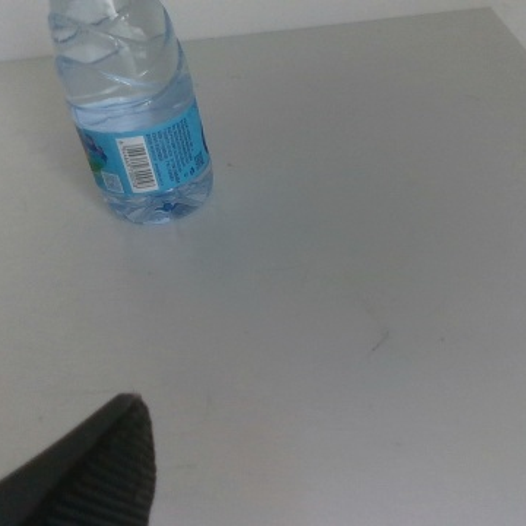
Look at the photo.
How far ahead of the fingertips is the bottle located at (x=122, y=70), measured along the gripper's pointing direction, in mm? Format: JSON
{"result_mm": 240}
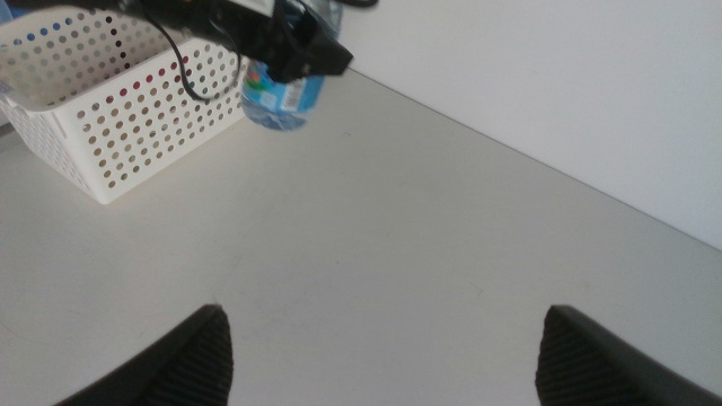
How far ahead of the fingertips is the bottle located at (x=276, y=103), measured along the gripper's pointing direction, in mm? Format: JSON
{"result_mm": 290}
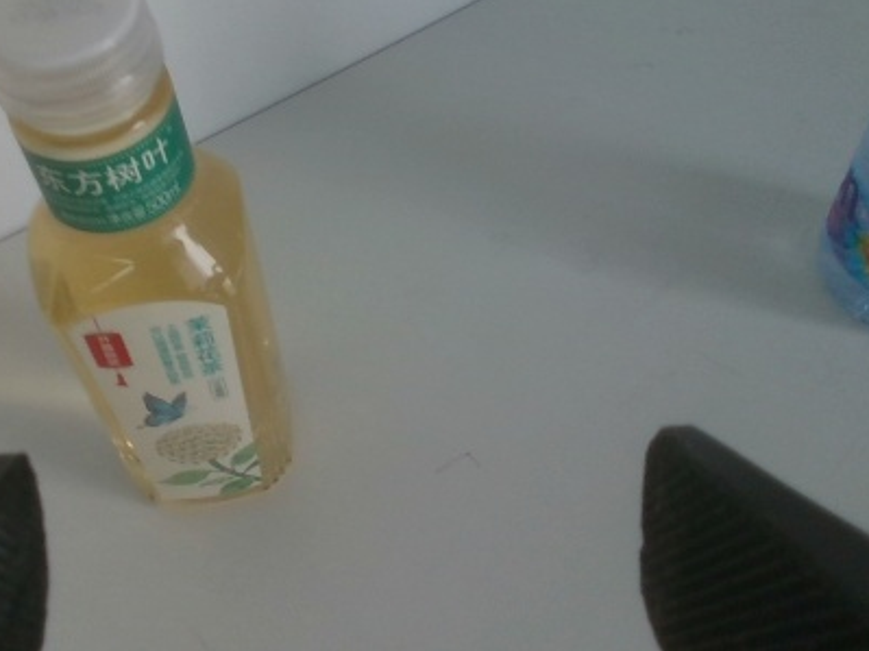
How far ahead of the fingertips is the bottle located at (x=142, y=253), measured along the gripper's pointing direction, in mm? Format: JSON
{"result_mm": 133}
